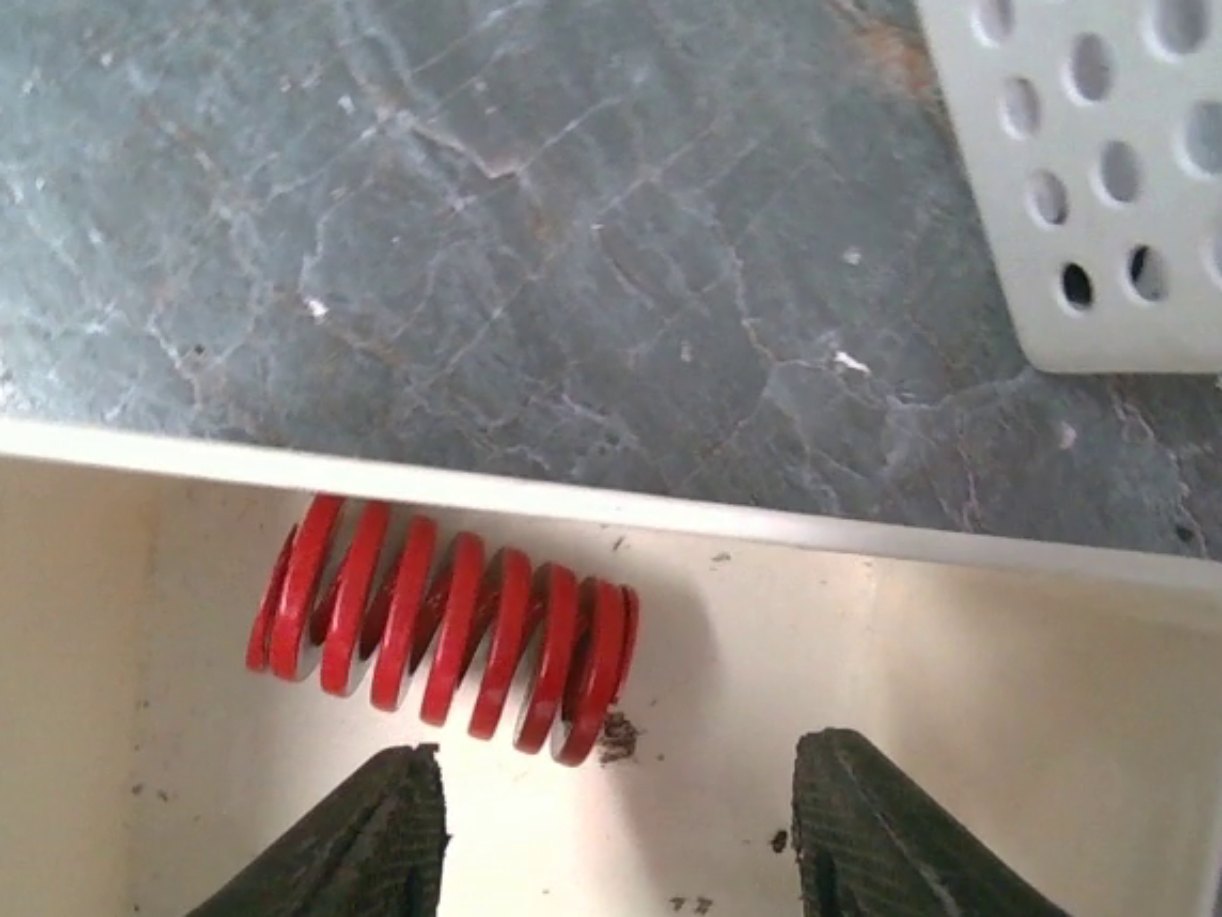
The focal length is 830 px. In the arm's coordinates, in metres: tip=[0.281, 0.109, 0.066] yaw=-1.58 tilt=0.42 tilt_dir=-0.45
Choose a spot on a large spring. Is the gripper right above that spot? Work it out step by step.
Large spring: at (374, 635)
Going straight down, the gripper lands at: (576, 728)
Error right in the image ≈ -0.026 m
Error up in the image ≈ 0.013 m
Image right, in the arm's axes = (cos(yaw), sin(yaw)) = (cos(-1.58), sin(-1.58)) = (-0.009, -1.000)
Image up, in the arm's axes = (-sin(yaw), cos(yaw)) = (1.000, -0.009)
Move = error right · image right + error up · image up = -0.026 · (-0.009, -1.000) + 0.013 · (1.000, -0.009) = (0.013, 0.026) m
New position = tip + move = (0.281, 0.109) + (0.013, 0.026) = (0.294, 0.135) m
Distance to move = √(0.013² + 0.026²) = 0.029 m
Lined up (within 0.02 m)? 0.029 ≥ 0.02, so no
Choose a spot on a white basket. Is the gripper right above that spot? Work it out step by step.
White basket: at (1116, 107)
Going straight down, the gripper lands at: (576, 728)
Error right in the image ≈ 0.073 m
Error up in the image ≈ 0.083 m
Image right, in the arm's axes = (cos(yaw), sin(yaw)) = (cos(-1.58), sin(-1.58)) = (-0.009, -1.000)
Image up, in the arm's axes = (-sin(yaw), cos(yaw)) = (1.000, -0.009)
Move = error right · image right + error up · image up = 0.073 · (-0.009, -1.000) + 0.083 · (1.000, -0.009) = (0.082, -0.074) m
New position = tip + move = (0.281, 0.109) + (0.082, -0.074) = (0.363, 0.035) m
Distance to move = √(0.082² + (-0.074)²) = 0.110 m
Lined up (within 0.02 m)? 0.110 ≥ 0.02, so no
